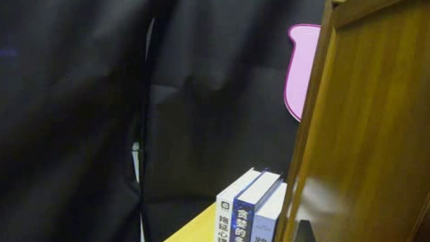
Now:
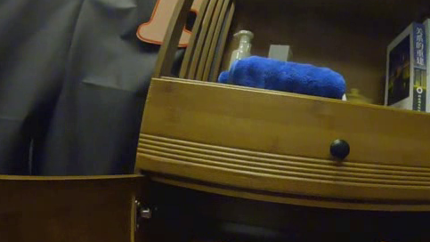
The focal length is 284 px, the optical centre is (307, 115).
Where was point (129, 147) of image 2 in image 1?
[269, 29]
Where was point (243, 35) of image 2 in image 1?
out of view
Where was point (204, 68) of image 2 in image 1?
out of view
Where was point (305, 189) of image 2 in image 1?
out of view
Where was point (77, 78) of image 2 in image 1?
out of view
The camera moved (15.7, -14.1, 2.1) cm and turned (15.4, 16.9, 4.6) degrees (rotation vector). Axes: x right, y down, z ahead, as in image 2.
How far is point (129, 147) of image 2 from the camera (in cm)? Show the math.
Same point in image 1: (269, 29)
Lens distortion: too large to triangulate
Depth by eye ≈ 63.6 cm
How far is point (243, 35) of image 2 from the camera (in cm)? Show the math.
Same point in image 1: out of view, so can't triangulate
Depth by eye ≈ 60.8 cm
